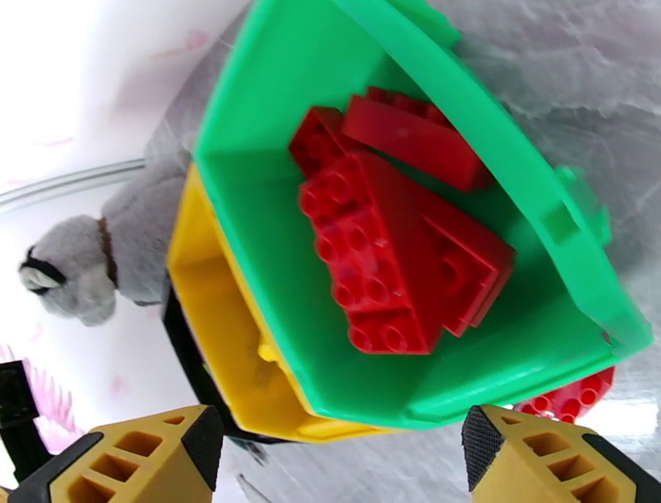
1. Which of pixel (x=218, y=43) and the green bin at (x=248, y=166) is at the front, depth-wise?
green bin at (x=248, y=166)
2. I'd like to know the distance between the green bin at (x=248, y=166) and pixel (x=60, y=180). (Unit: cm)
56.4
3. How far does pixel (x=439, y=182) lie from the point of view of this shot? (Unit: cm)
15.4
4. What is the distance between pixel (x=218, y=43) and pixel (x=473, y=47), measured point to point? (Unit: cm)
25.6
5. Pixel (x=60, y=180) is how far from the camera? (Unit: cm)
46.8
